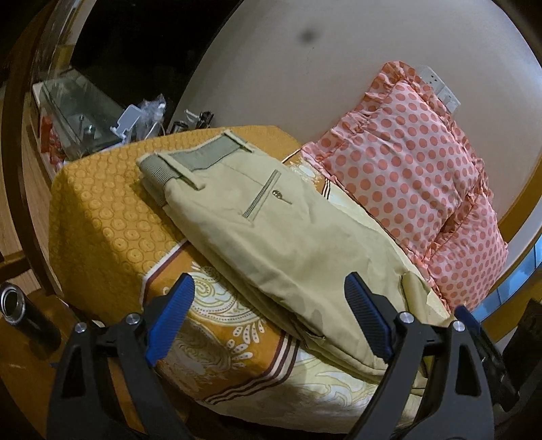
Q1. how far away is the pants at <288, 244> from the camera in this shot
I need it in centimeters. Just the number.
A1. 16.3

Q2. Which of the two, the bed at <108, 217> or the point at <148, 95>, is further from the camera?
A2. point at <148, 95>

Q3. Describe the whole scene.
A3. A beige garment lies stretched out on a patterned mustard and cream cover. Pink dotted fabric, which looks like a pillow, is behind it, and a pale wall is in the background. Dark gripper fingers reach in from the bottom of the view.

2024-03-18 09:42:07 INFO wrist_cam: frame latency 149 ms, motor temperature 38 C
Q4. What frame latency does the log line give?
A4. 149 ms

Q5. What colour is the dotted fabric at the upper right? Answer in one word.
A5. Pink

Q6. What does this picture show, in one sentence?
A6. A gripper's view of a beige garment lying on a patterned cover, with pink dotted fabric behind it.

Q7. The point at <203, 157> vs the pink polka-dot pillow at <407, 179>, which is nearer the lens?
A7. point at <203, 157>

